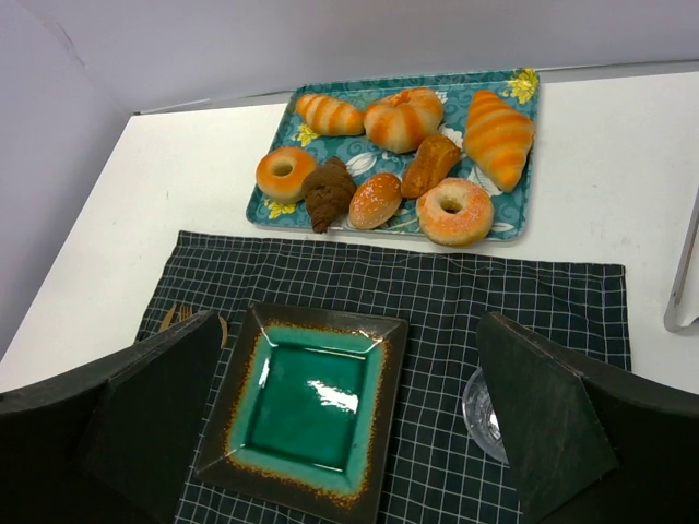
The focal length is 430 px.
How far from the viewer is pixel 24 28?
0.71 meters

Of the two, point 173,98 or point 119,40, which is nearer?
point 119,40

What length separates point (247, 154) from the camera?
2.287 feet

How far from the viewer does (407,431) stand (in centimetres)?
42.2

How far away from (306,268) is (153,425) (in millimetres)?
459

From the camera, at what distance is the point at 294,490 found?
426 millimetres

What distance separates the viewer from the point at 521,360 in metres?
0.11

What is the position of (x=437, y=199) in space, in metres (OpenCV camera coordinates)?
(0.106, -0.070, 0.496)

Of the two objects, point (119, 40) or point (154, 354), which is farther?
point (119, 40)

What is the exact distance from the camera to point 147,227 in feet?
2.29

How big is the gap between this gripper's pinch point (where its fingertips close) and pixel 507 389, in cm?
5.6

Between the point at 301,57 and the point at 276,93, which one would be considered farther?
the point at 276,93

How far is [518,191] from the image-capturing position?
50.7 centimetres

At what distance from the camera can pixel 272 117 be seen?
71.8 cm

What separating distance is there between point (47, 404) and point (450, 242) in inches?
17.08

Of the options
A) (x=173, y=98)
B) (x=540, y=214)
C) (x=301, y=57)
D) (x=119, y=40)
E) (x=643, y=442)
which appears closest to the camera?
(x=643, y=442)

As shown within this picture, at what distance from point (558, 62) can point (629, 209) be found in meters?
0.24

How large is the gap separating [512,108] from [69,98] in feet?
2.51

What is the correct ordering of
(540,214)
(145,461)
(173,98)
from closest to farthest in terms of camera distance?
(145,461), (540,214), (173,98)

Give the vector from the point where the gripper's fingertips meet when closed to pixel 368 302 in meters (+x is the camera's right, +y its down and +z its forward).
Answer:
(0.027, 0.030, 0.360)

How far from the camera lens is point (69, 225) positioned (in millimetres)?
804

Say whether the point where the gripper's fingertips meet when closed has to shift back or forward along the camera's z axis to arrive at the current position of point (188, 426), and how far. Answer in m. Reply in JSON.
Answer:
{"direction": "back", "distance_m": 0.028}

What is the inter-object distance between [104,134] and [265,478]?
74.4 centimetres

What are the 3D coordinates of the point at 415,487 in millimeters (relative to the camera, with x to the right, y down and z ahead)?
(66, 214, 402)

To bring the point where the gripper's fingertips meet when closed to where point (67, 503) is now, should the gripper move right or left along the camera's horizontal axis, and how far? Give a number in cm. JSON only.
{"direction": "left", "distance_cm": 4.8}

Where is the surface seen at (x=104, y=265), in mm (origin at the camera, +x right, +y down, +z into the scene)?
(-392, 9, 693)

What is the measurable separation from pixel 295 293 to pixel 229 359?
0.11 m
